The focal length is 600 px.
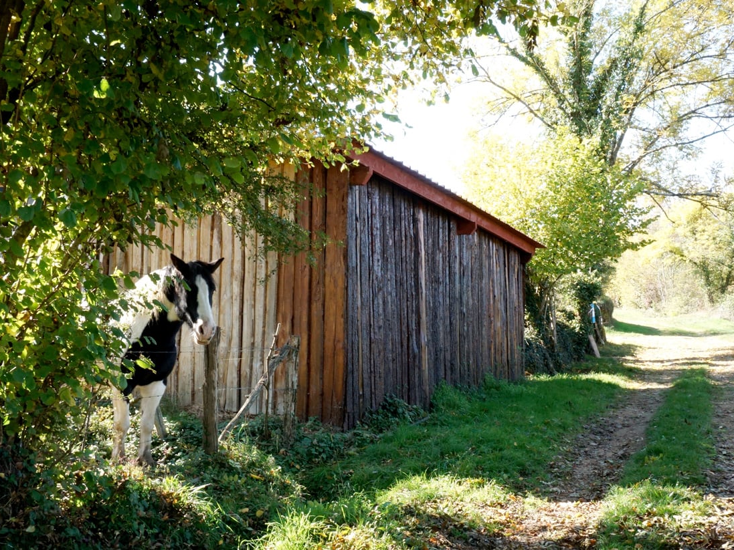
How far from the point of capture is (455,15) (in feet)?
16.6

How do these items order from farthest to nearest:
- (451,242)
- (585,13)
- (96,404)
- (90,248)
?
(585,13) → (451,242) → (96,404) → (90,248)

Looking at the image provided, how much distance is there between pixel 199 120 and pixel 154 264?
657 centimetres

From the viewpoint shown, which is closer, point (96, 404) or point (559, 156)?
point (96, 404)

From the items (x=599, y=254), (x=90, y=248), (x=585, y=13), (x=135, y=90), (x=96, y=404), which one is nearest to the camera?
(x=135, y=90)

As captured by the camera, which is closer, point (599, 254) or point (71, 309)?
point (71, 309)

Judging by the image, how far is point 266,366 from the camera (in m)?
7.08

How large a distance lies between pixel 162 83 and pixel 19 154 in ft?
2.61

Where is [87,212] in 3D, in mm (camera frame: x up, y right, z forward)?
(339, -1506, 3236)

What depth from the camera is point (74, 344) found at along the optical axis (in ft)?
10.7

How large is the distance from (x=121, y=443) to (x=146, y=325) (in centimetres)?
114

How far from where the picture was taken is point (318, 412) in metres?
8.36

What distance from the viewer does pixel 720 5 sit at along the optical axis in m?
23.6

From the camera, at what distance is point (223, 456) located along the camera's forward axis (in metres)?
6.12

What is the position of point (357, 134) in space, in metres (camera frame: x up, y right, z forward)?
(1.21, -0.08, 5.22)

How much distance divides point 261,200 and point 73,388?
5.39 meters

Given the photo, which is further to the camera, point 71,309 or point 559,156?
point 559,156

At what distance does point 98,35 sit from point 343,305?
5.81 meters

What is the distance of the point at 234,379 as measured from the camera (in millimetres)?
8707

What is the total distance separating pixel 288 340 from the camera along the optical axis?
7.33 meters

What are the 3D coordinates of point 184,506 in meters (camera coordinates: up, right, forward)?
(-1.80, -1.42, 4.68)

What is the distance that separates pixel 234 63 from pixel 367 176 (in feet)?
17.6

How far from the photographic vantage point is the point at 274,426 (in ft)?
24.9
